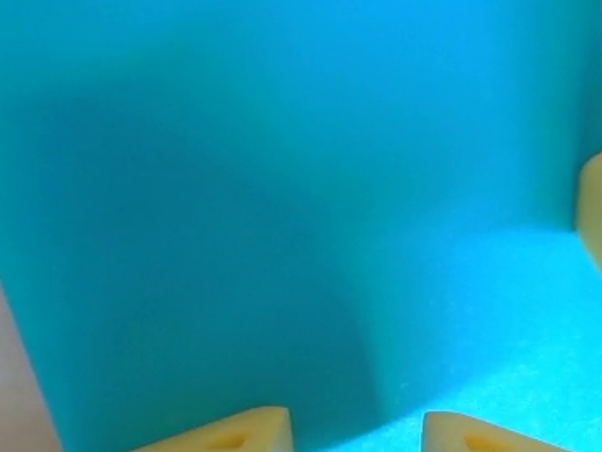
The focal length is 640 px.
The surface at x=488, y=39 lies at roughly 9.0cm from the camera.
The camera sees the surface at x=105, y=88 at a depth of 7.6cm.
The z-distance from the camera to the surface at x=13, y=325 is 7.9cm.
The segment joining the surface at x=447, y=39 and the surface at x=511, y=17 has a length of 1.1cm.
